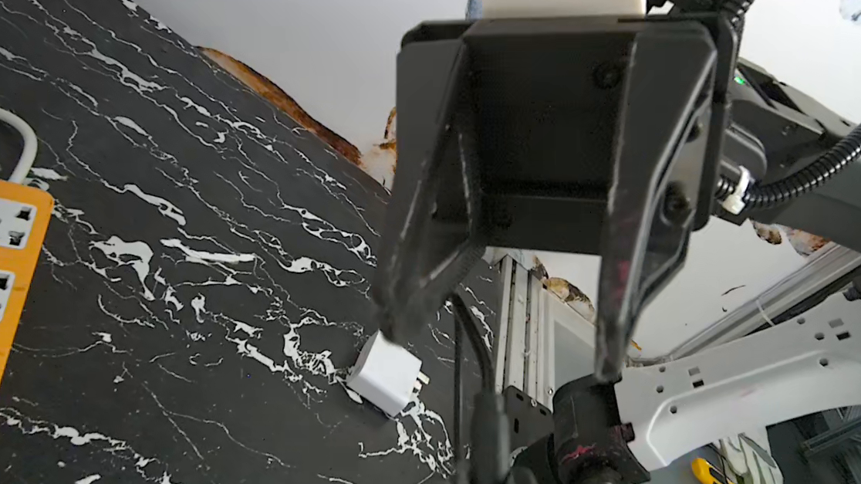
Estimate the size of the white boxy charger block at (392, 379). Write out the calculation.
Real size ≈ 6.0 cm
Edge pixels: (359, 355), (416, 396)
Apparent size = sqrt((416 - 359)^2 + (396 - 355)^2) = 70 px
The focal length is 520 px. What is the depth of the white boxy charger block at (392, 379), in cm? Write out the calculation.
Depth = focal length * real size / apparent size = 520 * 6.0 / 70 = 44.6 cm
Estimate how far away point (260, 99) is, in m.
0.603
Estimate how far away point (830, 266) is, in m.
0.656
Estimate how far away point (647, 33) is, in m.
0.127
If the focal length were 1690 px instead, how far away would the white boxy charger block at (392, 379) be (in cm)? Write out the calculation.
Depth = focal length * real size / apparent size = 1690 * 6.0 / 70 = 144.9 cm
